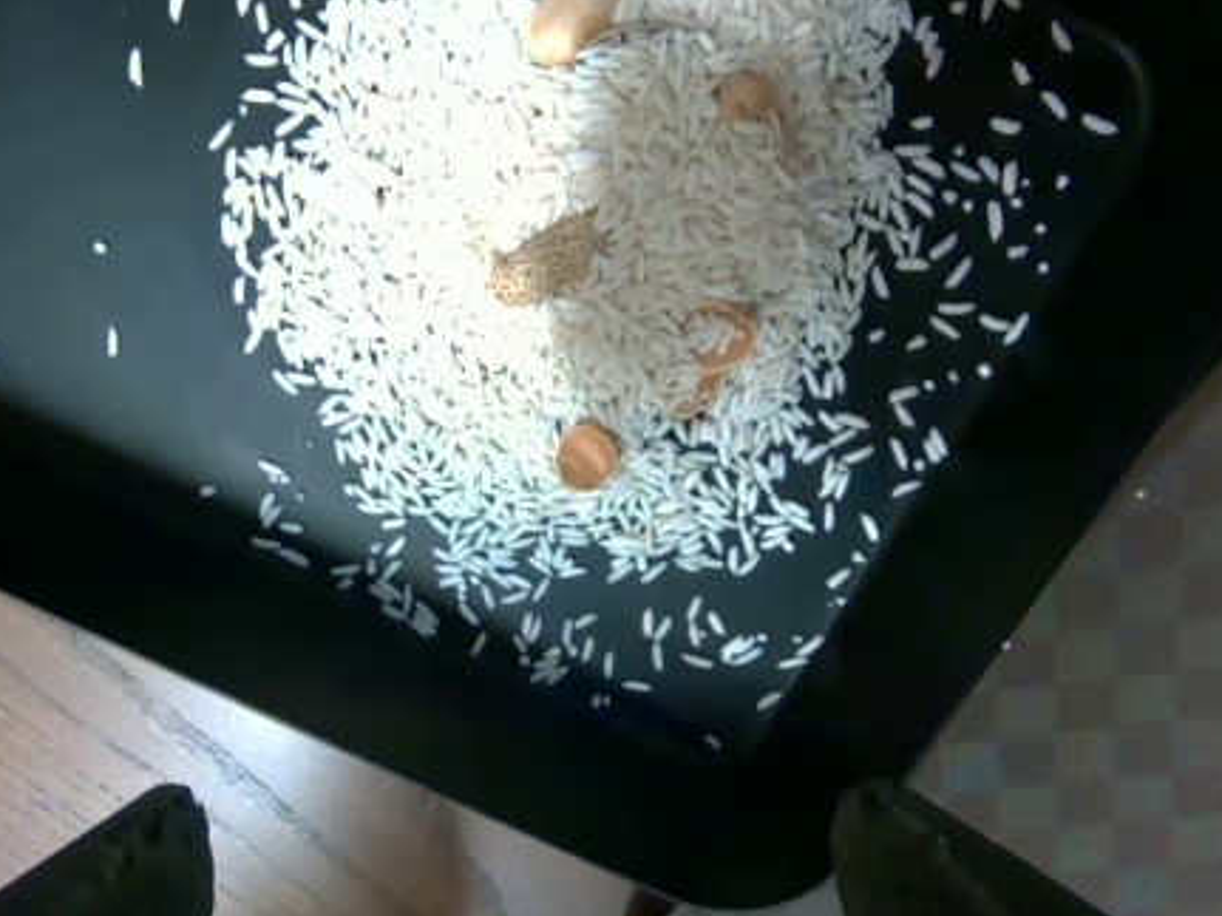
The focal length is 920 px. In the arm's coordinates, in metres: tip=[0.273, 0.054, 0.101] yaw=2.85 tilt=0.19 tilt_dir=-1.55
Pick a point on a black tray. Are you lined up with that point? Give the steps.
Black tray: at (26, 333)
Where the gripper would land: (542, 528)
Offset right in the image: about -0.112 m
Offset up in the image: about 0.040 m
Image right, in the arm's axes = (cos(yaw), sin(yaw)) = (cos(2.85), sin(2.85)) = (-0.958, 0.287)
Image up, in the arm's axes = (-sin(yaw), cos(yaw)) = (-0.287, -0.958)
Move = offset right * image right + offset up * image up = -0.112 * (-0.958, 0.287) + 0.040 * (-0.287, -0.958) = (0.096, -0.070) m
Target = tip + move = (0.273, 0.054) + (0.096, -0.070) = (0.369, -0.016) m
Distance to move = sqrt(0.096^2 + (-0.070)^2) = 0.119 m
Lined up (within 0.02 m)? 0.119 >= 0.02, so no
